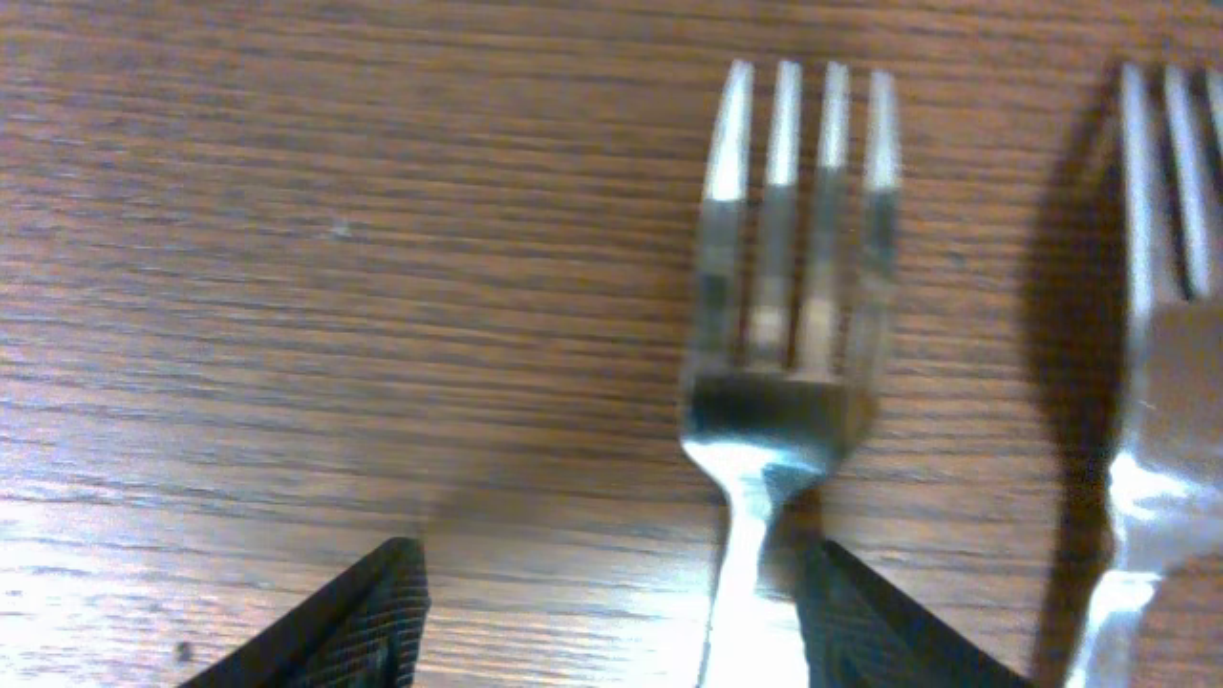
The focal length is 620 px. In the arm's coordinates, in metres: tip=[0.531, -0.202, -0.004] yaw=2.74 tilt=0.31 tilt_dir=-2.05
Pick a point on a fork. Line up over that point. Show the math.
Fork: at (1166, 467)
Going straight down, the gripper lands at: (604, 561)
Offset right in the picture: about 0.070 m
Offset up in the picture: about 0.021 m
Picture right, in the arm's axes = (cos(yaw), sin(yaw)) = (cos(2.74), sin(2.74)) = (-0.920, 0.391)
Picture up, in the arm's axes = (-sin(yaw), cos(yaw)) = (-0.391, -0.920)
Move = offset right * picture right + offset up * picture up = 0.070 * (-0.920, 0.391) + 0.021 * (-0.391, -0.920) = (-0.073, 0.008) m
Goal = tip + move = (0.531, -0.202) + (-0.073, 0.008) = (0.458, -0.194) m
Length of the move = sqrt((-0.073)^2 + 0.008^2) = 0.073 m
Lined up before the move (within 0.02 m)? 0.073 >= 0.02, so no
